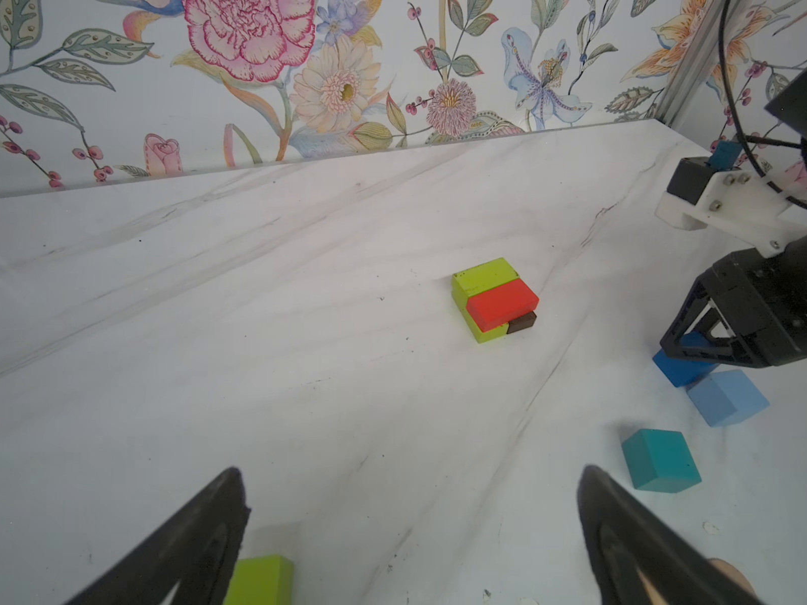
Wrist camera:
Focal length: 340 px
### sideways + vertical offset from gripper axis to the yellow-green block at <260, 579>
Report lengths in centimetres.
To line the gripper up with the yellow-green block at <260, 579> in its own frame, it should move 8.0 cm to the left and 12.1 cm down.

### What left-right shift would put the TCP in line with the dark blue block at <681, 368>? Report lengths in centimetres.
Estimate: 23.1 cm to the right.

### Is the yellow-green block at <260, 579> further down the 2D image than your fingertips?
Yes.

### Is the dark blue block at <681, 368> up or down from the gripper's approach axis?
In the end effector's frame, pointing straight at the dark blue block at <681, 368> requires the gripper to move down.

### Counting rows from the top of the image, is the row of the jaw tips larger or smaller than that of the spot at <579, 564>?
The row number is smaller for the jaw tips.

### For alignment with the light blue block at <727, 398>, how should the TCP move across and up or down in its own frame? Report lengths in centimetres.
Aligning the claw with the light blue block at <727, 398> in gripper coordinates takes 24.1 cm to the right and 9.4 cm down.

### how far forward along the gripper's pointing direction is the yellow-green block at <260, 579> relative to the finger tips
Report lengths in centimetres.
Still 3.8 cm.

